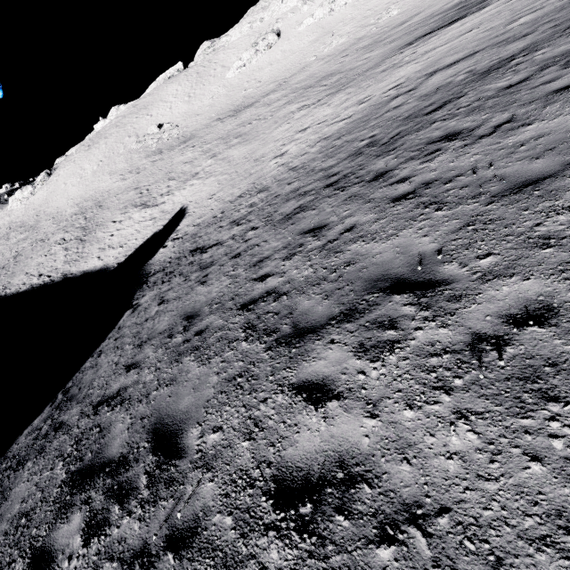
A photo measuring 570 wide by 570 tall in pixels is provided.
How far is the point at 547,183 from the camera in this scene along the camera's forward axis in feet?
13.4

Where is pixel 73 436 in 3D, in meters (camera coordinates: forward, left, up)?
(6.00, 4.46, -3.20)

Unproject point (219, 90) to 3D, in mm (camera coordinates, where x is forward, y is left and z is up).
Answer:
(55781, 12812, 38088)

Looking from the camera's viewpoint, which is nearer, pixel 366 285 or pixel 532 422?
pixel 532 422

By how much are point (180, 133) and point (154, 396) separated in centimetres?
5790

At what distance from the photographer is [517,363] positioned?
8.30 feet

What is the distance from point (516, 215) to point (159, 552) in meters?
5.85

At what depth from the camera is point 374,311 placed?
3936 mm

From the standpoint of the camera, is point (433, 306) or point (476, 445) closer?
point (476, 445)

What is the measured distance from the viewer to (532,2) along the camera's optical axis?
13.5m

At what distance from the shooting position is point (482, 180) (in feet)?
16.6

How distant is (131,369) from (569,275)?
8.43 metres

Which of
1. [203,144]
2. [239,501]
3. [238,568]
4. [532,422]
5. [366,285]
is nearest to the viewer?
[532,422]

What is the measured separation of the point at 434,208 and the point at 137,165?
187 feet

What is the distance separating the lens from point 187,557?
8.96 feet

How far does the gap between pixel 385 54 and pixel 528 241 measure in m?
30.5

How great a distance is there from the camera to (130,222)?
32438mm

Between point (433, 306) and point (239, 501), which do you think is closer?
point (239, 501)

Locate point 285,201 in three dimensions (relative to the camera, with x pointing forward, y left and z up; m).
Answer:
(12.02, -0.02, 3.51)

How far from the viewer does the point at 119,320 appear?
43.8 feet

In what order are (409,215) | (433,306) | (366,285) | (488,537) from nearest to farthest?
1. (488,537)
2. (433,306)
3. (366,285)
4. (409,215)

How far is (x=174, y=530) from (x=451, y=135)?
952 cm

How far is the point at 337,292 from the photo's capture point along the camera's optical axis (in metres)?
4.82
